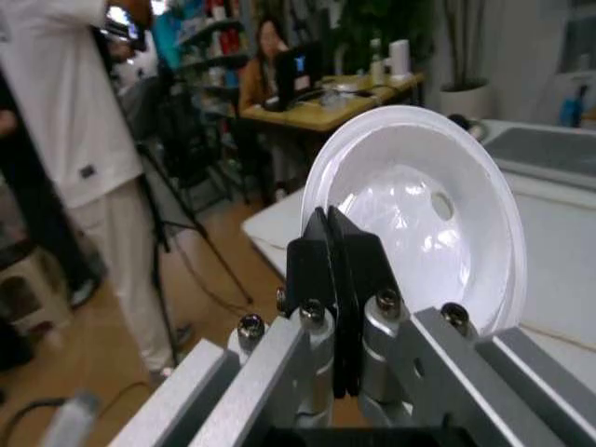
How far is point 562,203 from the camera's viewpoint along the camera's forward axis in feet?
1.86

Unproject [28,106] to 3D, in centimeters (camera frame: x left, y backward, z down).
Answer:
(92.4, -102.4, -30.8)

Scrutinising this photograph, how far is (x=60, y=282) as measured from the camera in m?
2.26

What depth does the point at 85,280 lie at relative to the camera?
237.7 cm

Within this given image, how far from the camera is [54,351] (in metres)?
1.98

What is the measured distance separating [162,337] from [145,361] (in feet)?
0.44

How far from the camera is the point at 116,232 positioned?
1233 millimetres

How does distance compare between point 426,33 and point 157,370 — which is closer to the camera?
point 157,370

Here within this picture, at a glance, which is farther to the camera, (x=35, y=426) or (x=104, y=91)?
(x=35, y=426)

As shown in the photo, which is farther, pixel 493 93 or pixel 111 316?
pixel 493 93

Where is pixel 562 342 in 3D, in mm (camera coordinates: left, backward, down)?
(-329, -373, 108)

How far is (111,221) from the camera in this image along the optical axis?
1.21 m

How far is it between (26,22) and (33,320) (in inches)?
72.24

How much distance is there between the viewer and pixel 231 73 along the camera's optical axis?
3057 mm

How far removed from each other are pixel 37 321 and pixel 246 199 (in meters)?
1.75

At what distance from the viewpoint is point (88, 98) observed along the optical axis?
3.514 feet

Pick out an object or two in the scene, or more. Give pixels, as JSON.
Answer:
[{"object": "round white plastic lid", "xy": [423, 209]}]

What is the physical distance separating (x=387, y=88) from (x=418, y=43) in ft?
4.75
